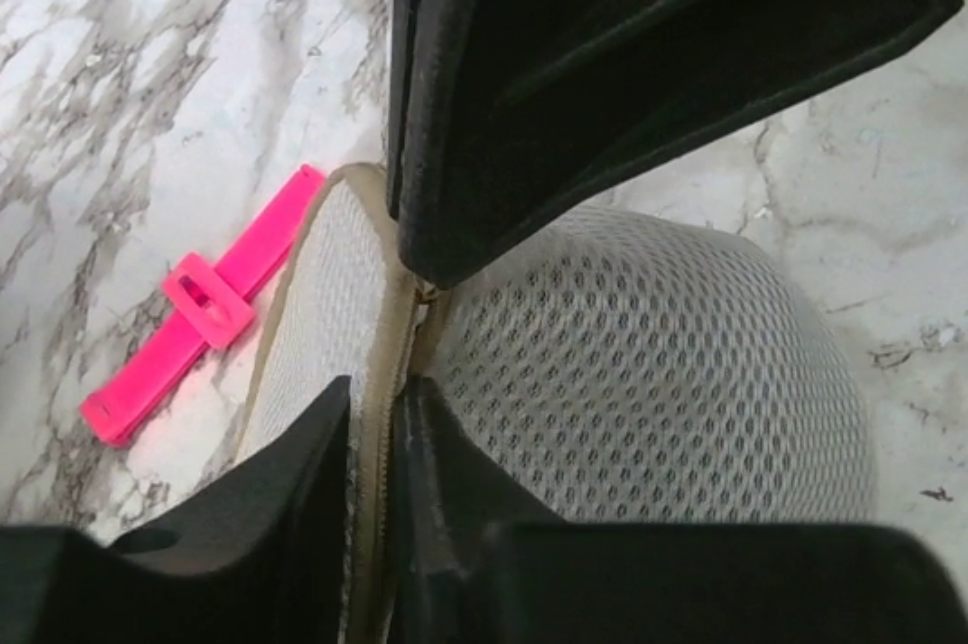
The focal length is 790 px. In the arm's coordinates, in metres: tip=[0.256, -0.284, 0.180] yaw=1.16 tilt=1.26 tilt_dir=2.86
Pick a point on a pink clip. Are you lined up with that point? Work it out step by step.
Pink clip: at (214, 289)
Spot straight below the gripper: (550, 490)
Gap right in the image ≈ -0.146 m
Gap up in the image ≈ 0.096 m
Image right, in the arm's axes = (cos(yaw), sin(yaw)) = (cos(1.16), sin(1.16)) = (0.399, 0.917)
Image up, in the arm's axes = (-sin(yaw), cos(yaw)) = (-0.917, 0.399)
Move = gap right · image right + gap up · image up = -0.146 · (0.399, 0.917) + 0.096 · (-0.917, 0.399) = (-0.146, -0.096) m
Goal = tip + move = (0.256, -0.284) + (-0.146, -0.096) = (0.110, -0.380) m
Distance to move = √((-0.146)² + (-0.096)²) = 0.175 m
Lined up (within 0.02 m)? 0.175 ≥ 0.02, so no
